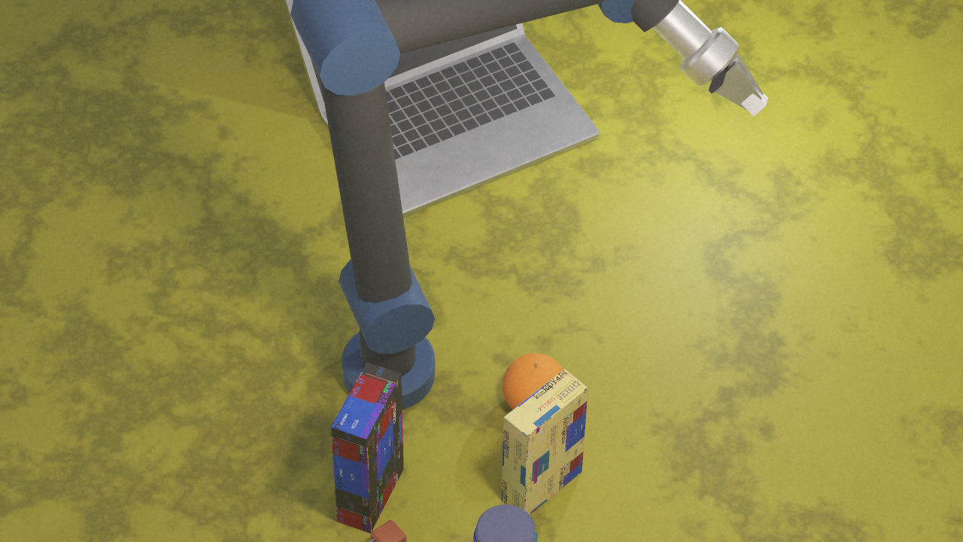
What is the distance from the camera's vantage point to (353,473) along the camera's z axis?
2.675 m

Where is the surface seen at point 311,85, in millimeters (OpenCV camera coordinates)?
(-221, -241, 3144)

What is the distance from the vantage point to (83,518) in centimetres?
276.6

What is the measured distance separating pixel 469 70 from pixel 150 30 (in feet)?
1.437

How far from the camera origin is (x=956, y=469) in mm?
2821

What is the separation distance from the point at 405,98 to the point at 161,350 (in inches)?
19.62

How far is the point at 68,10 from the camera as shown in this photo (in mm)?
3284

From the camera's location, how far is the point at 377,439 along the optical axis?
8.719 feet

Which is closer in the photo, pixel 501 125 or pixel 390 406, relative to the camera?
pixel 390 406

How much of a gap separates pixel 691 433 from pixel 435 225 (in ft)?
1.450

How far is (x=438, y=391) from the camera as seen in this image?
9.467 ft

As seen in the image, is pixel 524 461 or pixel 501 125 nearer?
pixel 524 461

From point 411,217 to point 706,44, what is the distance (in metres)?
0.504

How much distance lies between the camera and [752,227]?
305.2 cm

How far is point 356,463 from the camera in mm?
2657

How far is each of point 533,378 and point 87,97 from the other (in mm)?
771

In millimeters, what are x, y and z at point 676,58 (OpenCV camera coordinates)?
(261, -284, 3239)

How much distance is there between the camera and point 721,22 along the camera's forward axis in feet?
10.769

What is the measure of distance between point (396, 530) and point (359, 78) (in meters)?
0.574

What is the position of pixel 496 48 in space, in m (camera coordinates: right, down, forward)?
(0.020, -0.297, 3.230)
